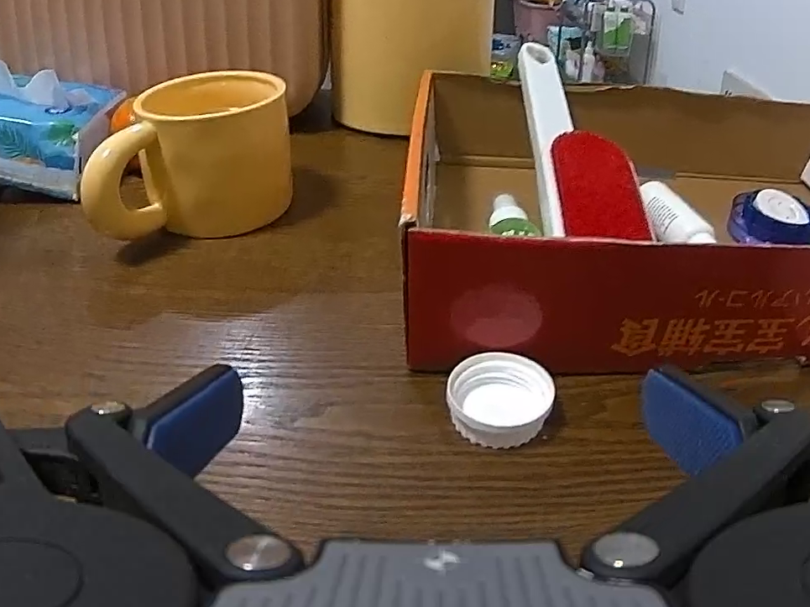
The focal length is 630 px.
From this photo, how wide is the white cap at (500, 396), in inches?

1.6 in wide.

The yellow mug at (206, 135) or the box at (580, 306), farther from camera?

That would be the yellow mug.

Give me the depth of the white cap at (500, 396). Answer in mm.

The depth is 237 mm.

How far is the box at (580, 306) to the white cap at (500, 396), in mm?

It's about 47 mm.

